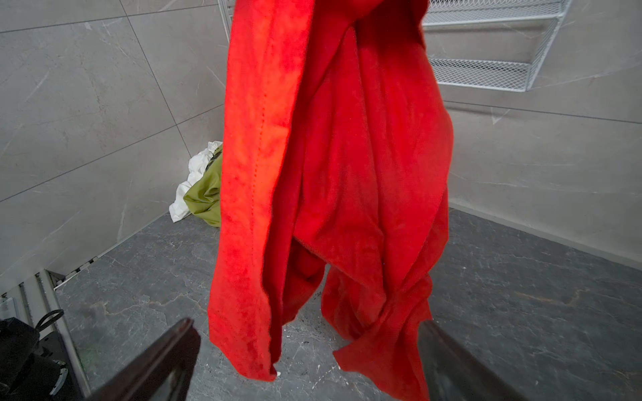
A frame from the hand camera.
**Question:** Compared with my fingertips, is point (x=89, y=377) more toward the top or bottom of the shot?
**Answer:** bottom

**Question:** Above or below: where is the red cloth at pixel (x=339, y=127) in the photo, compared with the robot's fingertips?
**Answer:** above

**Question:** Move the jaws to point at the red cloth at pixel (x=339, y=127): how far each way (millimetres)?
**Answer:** right: 20 millimetres; up: 64 millimetres

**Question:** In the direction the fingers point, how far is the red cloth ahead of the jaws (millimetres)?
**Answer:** 71 millimetres

